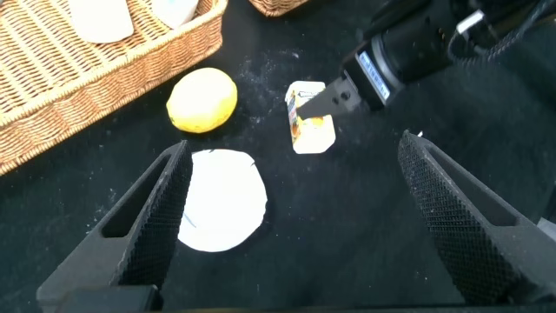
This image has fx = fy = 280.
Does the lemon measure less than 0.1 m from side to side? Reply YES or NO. YES
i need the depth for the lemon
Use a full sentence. In camera coordinates, the lemon has a depth of 0.295 m.
